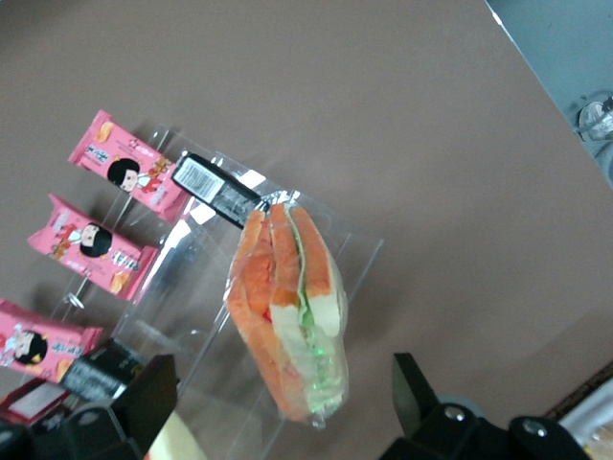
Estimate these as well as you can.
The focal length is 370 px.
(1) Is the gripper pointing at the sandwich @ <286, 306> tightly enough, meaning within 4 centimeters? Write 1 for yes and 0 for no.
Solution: 1
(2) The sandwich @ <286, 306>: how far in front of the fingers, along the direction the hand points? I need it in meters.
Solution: 0.010
